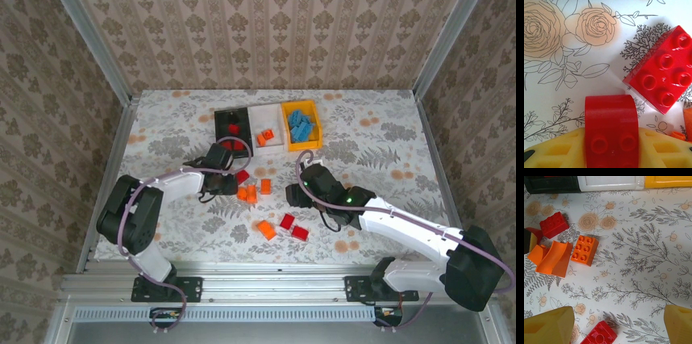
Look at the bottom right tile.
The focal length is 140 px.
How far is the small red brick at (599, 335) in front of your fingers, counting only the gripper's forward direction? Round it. About 0.06 metres
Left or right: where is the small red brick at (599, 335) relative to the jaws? Left
